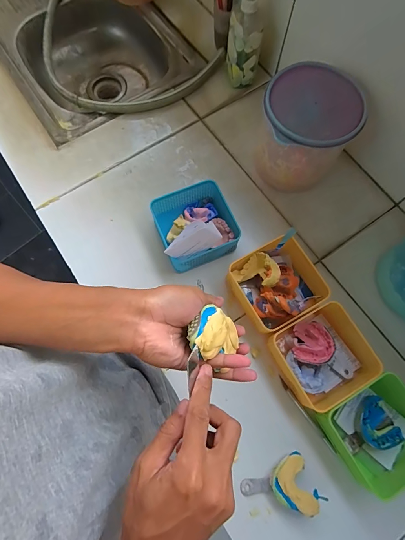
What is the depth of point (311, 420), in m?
0.487
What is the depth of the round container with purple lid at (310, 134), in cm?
55.4
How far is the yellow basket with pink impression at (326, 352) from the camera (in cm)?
49.1
